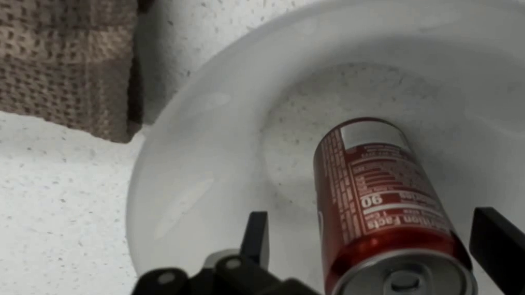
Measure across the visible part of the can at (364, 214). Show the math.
True size ≈ 5.2 cm
Edge pixels: (318, 219), (443, 208)
Size in pixels = √((443 − 318)² + (219 − 208)²) = 125 px
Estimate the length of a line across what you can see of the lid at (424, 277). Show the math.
True size ≈ 4.9 cm
Edge pixels: (338, 283), (472, 275)
Size in pixels = √((472 − 338)² + (283 − 275)²) = 134 px
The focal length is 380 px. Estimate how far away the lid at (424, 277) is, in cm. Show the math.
Distance = focal length × true size / size in pixels = 380 × 4.9 / 134 = 13.9 cm
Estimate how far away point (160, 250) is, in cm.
16.3
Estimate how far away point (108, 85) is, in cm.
16.0
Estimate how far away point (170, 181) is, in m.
0.15
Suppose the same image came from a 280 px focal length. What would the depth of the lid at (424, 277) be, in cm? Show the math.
Distance = focal length × true size / size in pixels = 280 × 4.9 / 134 = 10.2 cm
